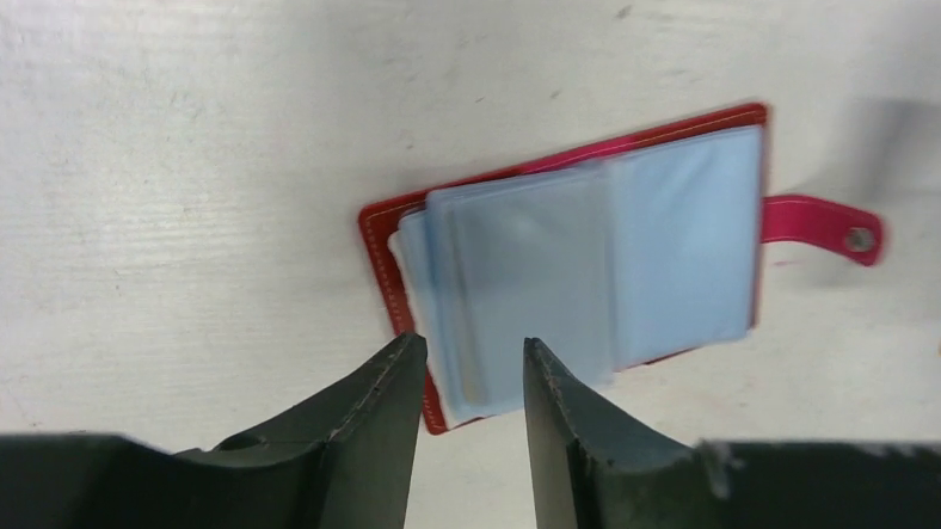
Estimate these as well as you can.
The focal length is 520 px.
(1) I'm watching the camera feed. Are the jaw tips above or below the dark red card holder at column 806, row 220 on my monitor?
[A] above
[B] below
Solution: [B] below
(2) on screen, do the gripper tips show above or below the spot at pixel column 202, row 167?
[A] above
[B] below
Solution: [B] below
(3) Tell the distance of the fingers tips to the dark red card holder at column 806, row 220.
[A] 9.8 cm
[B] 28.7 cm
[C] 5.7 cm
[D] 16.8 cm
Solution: [D] 16.8 cm
